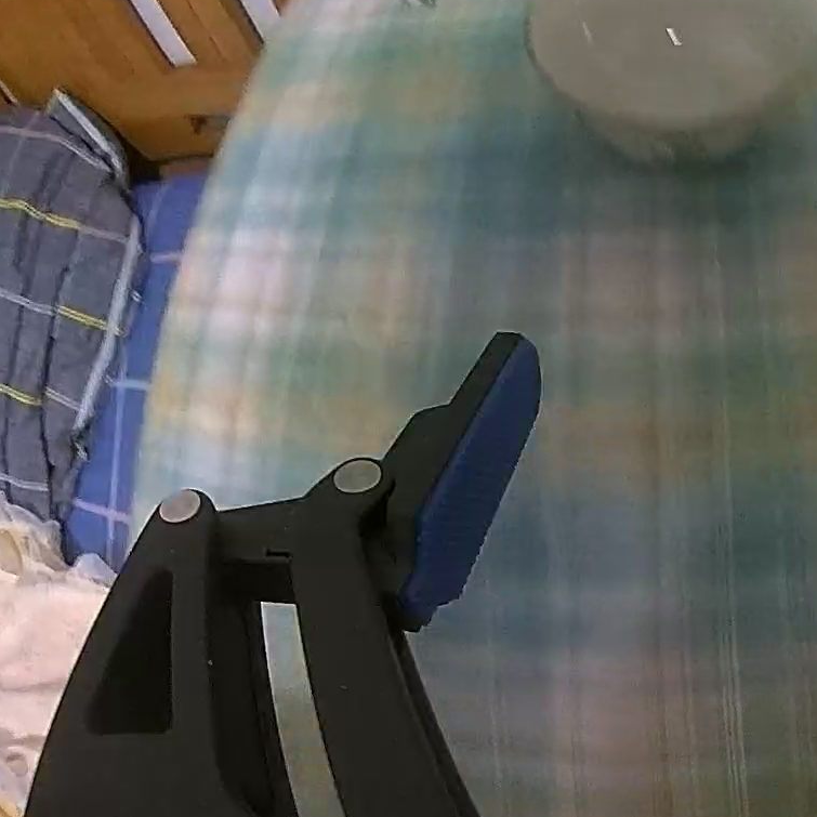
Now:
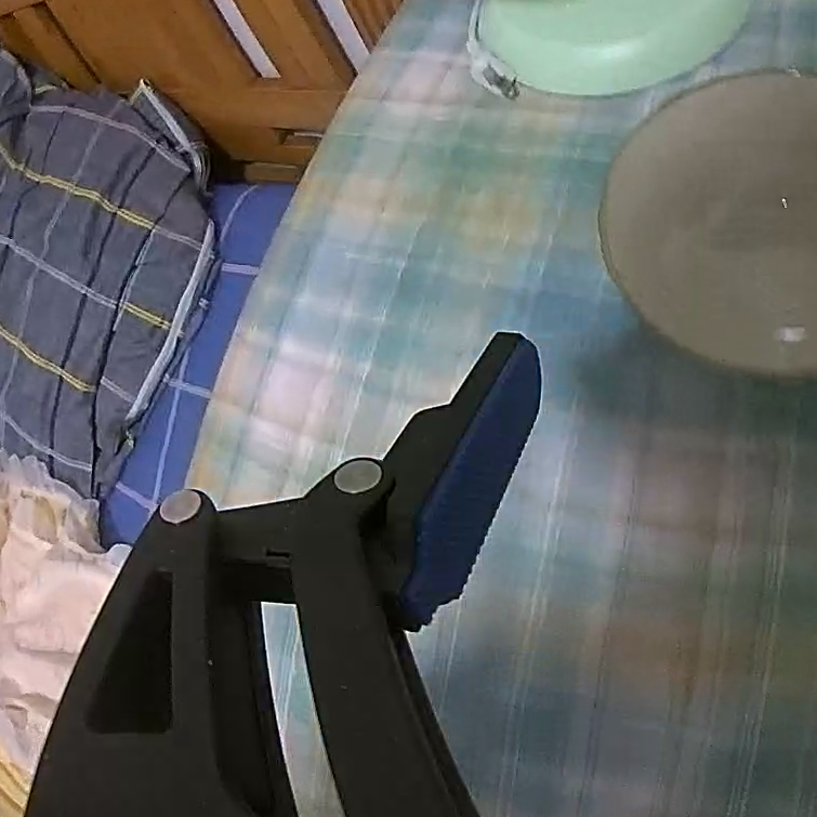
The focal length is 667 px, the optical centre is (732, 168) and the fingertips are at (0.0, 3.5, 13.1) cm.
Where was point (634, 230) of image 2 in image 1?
[557, 41]
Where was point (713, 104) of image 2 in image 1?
out of view
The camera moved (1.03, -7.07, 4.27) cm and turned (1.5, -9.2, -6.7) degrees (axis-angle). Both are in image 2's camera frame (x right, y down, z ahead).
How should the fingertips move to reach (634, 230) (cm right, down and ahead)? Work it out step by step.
In image 1: (557, 41)
Lens distortion: small
With the camera's turn undone = (557, 41) rotated by (-1.5, 9.2, 6.7) degrees = (682, 49)
Shift in y = 49 - 230 = -181 px
Pixels from centre = 49 - 168 = -119 px
Depth = (focal length · move down - pixels from centre · move ahead) / shift = (667 · (-7.07) - (-119) · 4.27) / (-181) = (-4715.69 - (-508.13)) / (-181) = -4207.56 / (-181) = 23.2 cm
Right of the camera = (x - centre x) · depth / focal length = (634 - 732) · 23.2 / 667 = -3.4 cm
Down from the camera = (y - centre y) · depth / focal length = (230 - 168) · 23.2 / 667 = 2.2 cm
Offset = (right, down, depth) - fingertips = (-3.4, 2.2, 23.2) - (0.0, 3.5, 13.1) = (-3.4, -1.3, 10.1) cm
Between the fingers? no
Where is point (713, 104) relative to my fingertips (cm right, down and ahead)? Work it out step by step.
In image 1: out of view, so can't triangulate
Depth ≈ 26.6 cm
Right of the camera = (x - centre x) · depth / focal length = (713 - 732) · 26.6 / 667 = -0.8 cm
Down from the camera = (y - centre y) · depth / focal length = (104 - 168) · 26.6 / 667 = -2.6 cm
Offset = (right, down, depth) - fingertips = (-0.8, -2.6, 26.6) - (0.0, 3.5, 13.1) = (-0.8, -6.1, 13.5) cm
Between the fingers? no
